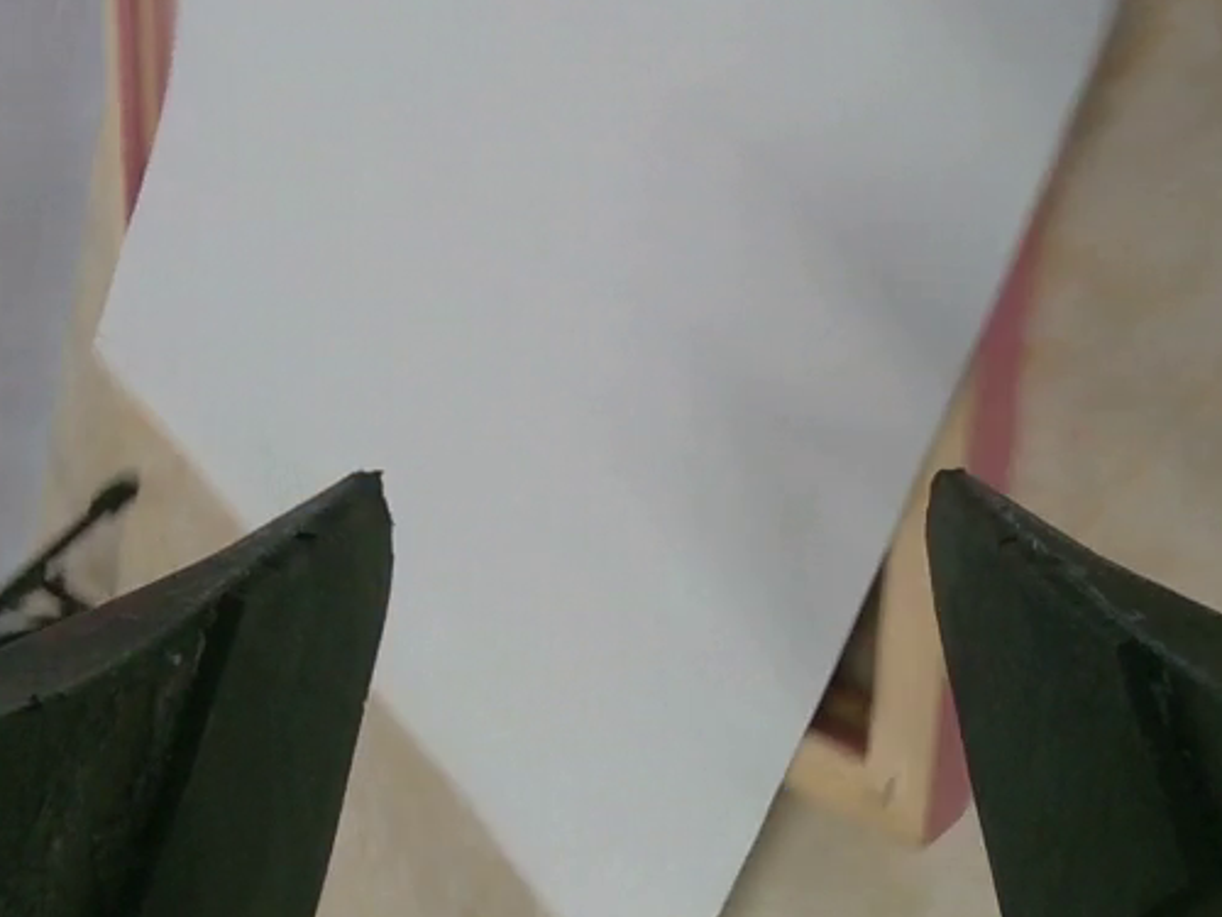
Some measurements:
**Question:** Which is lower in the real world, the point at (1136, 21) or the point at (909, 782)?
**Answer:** the point at (1136, 21)

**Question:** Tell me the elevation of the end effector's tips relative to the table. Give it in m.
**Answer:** 0.101 meters

